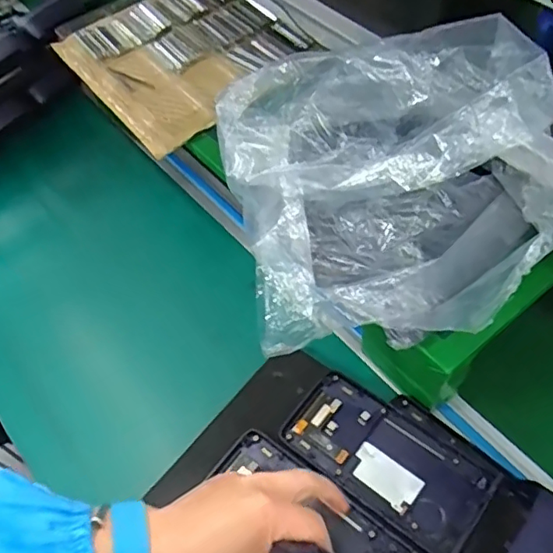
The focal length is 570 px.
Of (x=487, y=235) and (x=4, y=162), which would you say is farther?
(x=4, y=162)

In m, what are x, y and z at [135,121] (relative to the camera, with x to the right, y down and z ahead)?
(-0.153, -0.169, 0.625)

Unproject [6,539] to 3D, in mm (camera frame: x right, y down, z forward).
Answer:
(-142, 139, 299)

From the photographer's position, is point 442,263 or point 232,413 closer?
point 442,263

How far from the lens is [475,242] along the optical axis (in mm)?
421

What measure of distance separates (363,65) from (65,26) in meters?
0.519

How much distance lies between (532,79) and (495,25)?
43 mm

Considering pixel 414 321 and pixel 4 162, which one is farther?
pixel 4 162

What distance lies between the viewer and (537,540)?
1.206ft

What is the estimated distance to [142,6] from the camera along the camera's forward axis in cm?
76.5

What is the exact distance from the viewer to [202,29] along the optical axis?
73.3 centimetres

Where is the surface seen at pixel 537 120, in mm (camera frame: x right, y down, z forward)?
(138, -82, 298)

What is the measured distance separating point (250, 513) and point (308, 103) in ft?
0.871

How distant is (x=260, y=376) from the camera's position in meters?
0.524

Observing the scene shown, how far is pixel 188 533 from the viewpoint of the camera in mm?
338

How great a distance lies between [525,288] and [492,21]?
213mm

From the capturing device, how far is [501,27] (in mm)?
318

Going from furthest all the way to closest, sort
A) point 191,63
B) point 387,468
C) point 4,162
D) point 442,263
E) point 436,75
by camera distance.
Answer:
point 4,162 → point 191,63 → point 387,468 → point 442,263 → point 436,75

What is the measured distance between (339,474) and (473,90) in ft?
0.993

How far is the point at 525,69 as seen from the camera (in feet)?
0.996

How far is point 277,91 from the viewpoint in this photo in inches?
14.94

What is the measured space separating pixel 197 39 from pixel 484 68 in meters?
0.508

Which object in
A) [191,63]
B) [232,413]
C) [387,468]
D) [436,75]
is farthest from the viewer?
[191,63]
